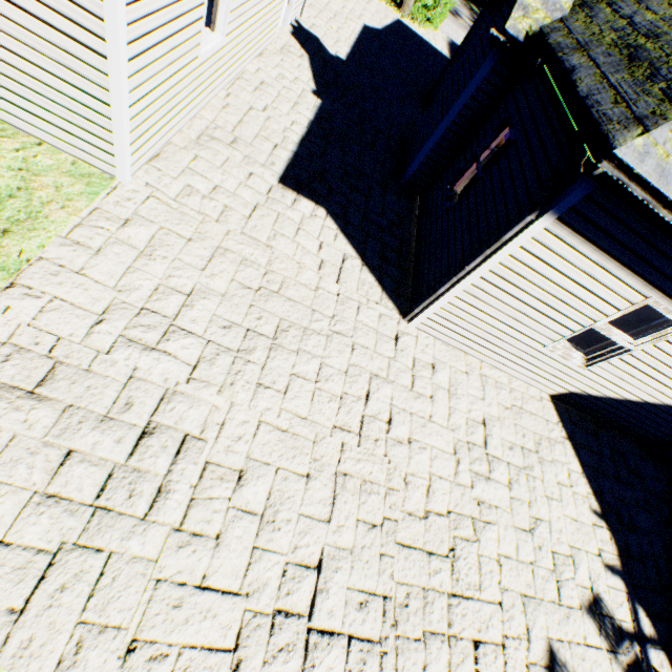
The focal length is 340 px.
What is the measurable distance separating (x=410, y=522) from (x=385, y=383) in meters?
1.85

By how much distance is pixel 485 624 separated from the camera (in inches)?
161

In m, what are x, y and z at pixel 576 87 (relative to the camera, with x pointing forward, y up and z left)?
(3.98, 2.94, -2.85)

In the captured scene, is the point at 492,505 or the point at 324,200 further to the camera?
the point at 324,200

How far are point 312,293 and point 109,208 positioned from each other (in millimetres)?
2923

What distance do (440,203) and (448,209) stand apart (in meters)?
0.55

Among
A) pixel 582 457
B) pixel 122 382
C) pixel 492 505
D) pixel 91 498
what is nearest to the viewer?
pixel 91 498

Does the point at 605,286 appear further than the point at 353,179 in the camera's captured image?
No

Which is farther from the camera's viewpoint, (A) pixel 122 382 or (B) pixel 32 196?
(B) pixel 32 196

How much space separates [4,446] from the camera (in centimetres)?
291

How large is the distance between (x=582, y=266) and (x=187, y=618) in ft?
19.0

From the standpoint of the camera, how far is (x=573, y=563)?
16.9 feet

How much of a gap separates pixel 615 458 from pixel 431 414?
4.77 metres

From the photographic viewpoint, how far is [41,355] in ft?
10.9

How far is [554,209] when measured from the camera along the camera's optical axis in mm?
3834

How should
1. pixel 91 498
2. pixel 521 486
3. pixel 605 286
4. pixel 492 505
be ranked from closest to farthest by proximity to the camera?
pixel 91 498, pixel 605 286, pixel 492 505, pixel 521 486

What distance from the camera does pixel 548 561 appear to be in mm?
4945

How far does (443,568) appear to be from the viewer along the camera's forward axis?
418 centimetres

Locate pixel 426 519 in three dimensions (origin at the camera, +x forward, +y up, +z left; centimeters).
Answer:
(438, -239, -118)

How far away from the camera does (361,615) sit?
3.53 m

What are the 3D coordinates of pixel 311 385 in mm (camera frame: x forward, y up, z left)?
(4527, -672, 332)

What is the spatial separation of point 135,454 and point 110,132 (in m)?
3.85

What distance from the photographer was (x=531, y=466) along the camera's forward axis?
5.70 m
